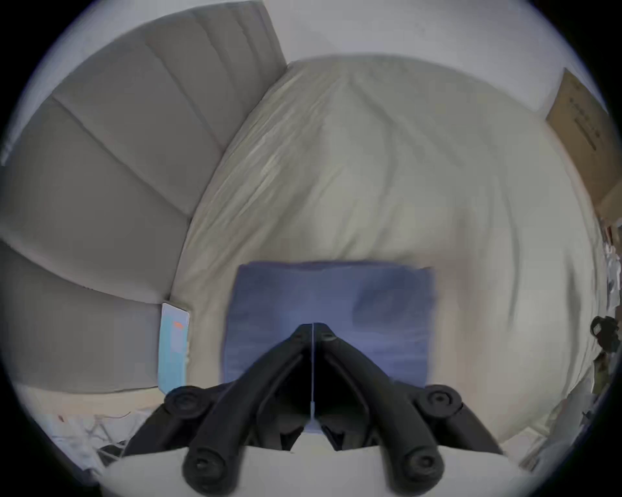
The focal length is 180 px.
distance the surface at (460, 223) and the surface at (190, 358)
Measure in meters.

About 0.429 meters apart.

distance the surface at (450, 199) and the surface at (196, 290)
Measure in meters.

About 0.399 meters apart.

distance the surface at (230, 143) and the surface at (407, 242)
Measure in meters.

About 0.420 meters apart.

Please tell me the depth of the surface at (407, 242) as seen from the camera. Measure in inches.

About 8.1 inches from the camera.

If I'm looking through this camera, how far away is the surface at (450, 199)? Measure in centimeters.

It's about 21.4 centimeters away.

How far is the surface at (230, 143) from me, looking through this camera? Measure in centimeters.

About 36.0 centimeters from the camera.

